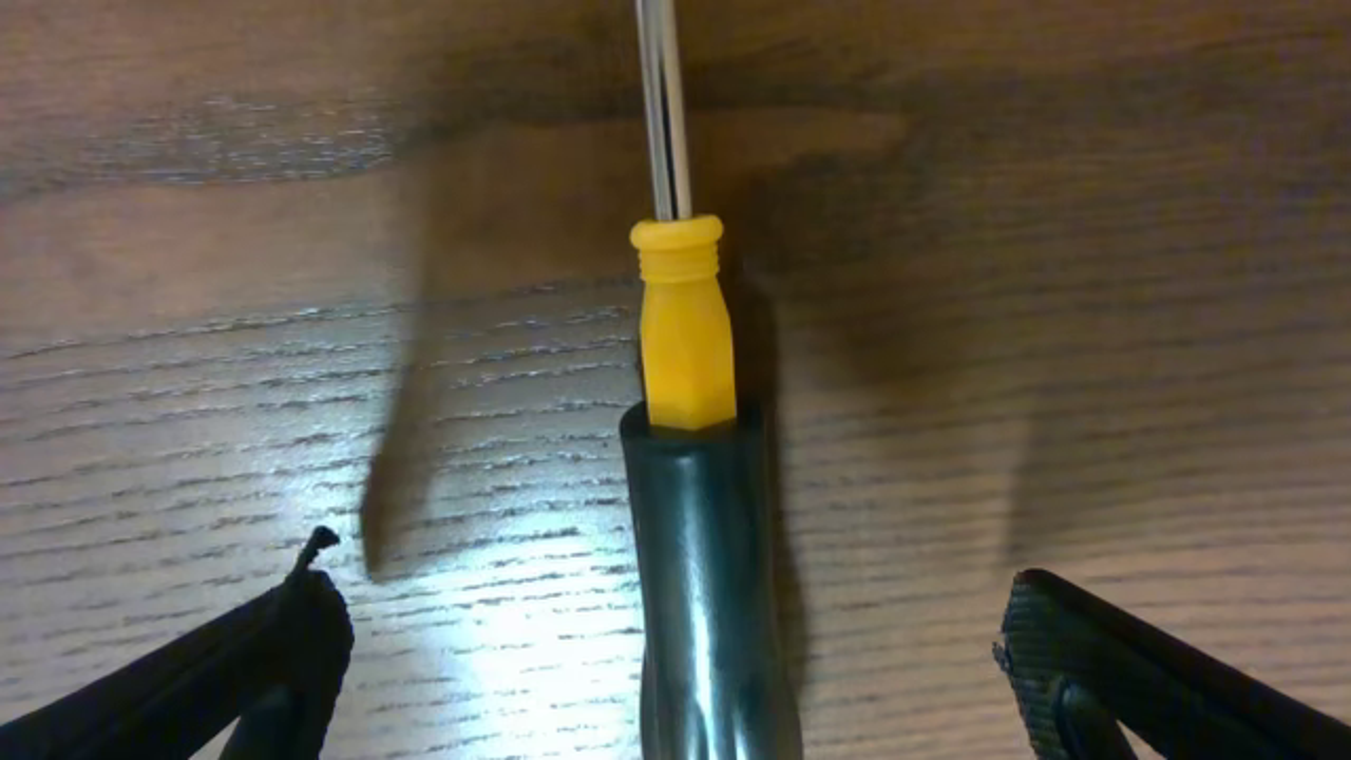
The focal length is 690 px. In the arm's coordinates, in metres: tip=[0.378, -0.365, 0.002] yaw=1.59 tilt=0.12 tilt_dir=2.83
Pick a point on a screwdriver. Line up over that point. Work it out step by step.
Screwdriver: pixel (720, 710)
Spot straight below the gripper: (667, 628)
Gap right in the image: about 0.007 m
Gap up in the image: about -0.006 m
Image right, in the arm's axes = (cos(yaw), sin(yaw)) = (cos(1.59), sin(1.59)) = (-0.019, 1.000)
Image up, in the arm's axes = (-sin(yaw), cos(yaw)) = (-1.000, -0.019)
Move = gap right * image right + gap up * image up = 0.007 * (-0.019, 1.000) + (-0.006) * (-1.000, -0.019) = (0.006, 0.007) m
Goal = tip + move = (0.378, -0.365) + (0.006, 0.007) = (0.384, -0.358) m
Length of the move = sqrt(0.006^2 + 0.007^2) = 0.009 m
Lined up before the move (within 0.02 m)? 0.009 < 0.02, so yes
